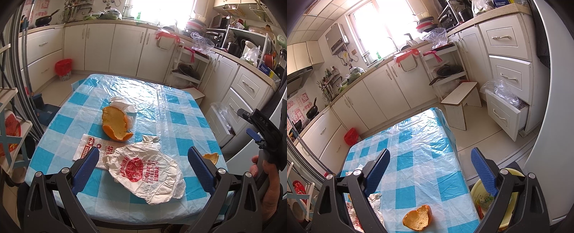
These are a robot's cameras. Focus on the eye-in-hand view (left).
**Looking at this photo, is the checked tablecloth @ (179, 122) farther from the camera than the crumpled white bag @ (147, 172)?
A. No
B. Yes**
B

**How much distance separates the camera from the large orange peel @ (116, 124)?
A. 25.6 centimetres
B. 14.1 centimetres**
A

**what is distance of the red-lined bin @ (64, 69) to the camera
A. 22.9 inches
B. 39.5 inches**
B

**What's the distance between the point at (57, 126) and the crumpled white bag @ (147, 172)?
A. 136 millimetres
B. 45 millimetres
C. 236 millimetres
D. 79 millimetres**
C

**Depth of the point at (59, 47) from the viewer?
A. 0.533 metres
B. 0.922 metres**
B

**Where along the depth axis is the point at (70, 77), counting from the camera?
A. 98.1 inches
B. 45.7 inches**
B

